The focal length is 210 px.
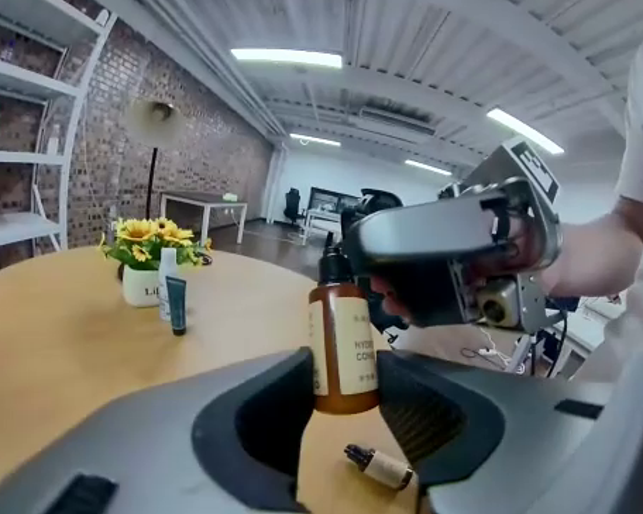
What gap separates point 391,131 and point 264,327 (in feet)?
14.654

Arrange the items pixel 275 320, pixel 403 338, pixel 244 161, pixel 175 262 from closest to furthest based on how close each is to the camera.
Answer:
pixel 175 262 < pixel 275 320 < pixel 403 338 < pixel 244 161

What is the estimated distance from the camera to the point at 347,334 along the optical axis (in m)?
0.098

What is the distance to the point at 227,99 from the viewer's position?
9.876 feet

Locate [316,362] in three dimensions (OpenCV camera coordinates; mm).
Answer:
(-3, 56, 108)

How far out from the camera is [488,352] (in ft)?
5.585

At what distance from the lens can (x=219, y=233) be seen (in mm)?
4094

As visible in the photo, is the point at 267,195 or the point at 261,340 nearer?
the point at 261,340

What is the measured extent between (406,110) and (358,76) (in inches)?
53.98

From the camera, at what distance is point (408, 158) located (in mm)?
4919

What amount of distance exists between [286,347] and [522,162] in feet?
1.423

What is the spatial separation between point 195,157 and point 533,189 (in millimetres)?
3894

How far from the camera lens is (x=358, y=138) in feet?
16.333

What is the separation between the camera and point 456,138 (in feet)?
12.012

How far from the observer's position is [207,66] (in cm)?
223.6

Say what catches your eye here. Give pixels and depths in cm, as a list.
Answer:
- amber black-capped bottle (344, 342): 9.8 cm

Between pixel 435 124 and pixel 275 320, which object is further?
pixel 435 124

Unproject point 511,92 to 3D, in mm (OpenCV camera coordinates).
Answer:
(2403, -2097, 1628)
